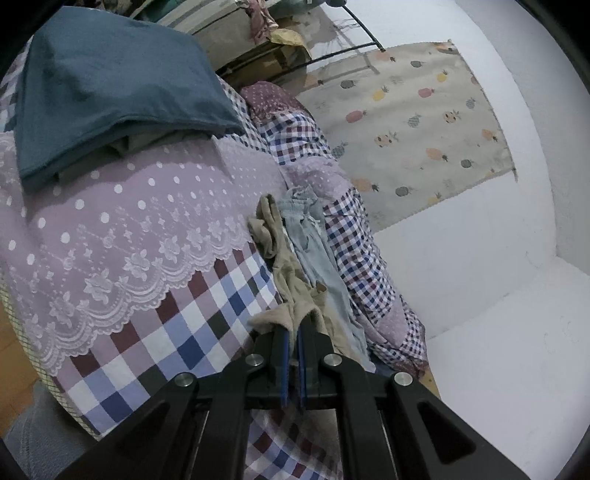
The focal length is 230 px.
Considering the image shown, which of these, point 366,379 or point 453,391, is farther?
point 453,391

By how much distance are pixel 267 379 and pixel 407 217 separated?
1555 mm

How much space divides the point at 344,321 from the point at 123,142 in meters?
0.820

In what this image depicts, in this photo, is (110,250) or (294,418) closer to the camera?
(110,250)

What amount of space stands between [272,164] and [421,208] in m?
1.103

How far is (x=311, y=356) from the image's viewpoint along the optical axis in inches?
3.15

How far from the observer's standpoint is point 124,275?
0.151 metres

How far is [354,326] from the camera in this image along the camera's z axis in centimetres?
89.2

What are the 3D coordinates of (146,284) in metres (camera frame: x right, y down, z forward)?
(-0.124, 0.025, 0.167)

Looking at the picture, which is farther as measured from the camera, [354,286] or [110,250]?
[354,286]

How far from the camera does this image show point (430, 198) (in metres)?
1.299

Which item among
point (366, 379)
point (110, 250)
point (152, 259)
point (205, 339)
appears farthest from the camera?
point (205, 339)

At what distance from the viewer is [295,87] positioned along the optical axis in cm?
121.5

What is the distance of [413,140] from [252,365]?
161.3cm

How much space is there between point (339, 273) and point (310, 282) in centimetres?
39.8

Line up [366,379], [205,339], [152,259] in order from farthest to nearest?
[205,339] → [152,259] → [366,379]

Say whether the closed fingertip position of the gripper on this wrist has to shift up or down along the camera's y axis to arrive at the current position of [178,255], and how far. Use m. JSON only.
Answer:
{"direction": "up", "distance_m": 0.036}

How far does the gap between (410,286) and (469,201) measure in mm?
788

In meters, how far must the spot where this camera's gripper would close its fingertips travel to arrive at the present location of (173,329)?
0.120

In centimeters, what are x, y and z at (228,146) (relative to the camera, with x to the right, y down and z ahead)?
(-14.2, -25.1, 46.2)

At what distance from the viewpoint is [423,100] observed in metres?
1.080

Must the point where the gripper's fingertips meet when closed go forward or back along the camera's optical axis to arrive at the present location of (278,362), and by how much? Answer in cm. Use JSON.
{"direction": "back", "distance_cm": 5.5}

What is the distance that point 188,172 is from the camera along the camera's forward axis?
257mm

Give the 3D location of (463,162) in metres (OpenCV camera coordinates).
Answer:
(1.229, -0.666, 1.159)

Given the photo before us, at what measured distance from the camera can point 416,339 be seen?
1171mm

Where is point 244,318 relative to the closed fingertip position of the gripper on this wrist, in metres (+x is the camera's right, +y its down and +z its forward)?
(-0.056, 0.042, 0.139)

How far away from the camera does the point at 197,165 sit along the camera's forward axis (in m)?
0.284
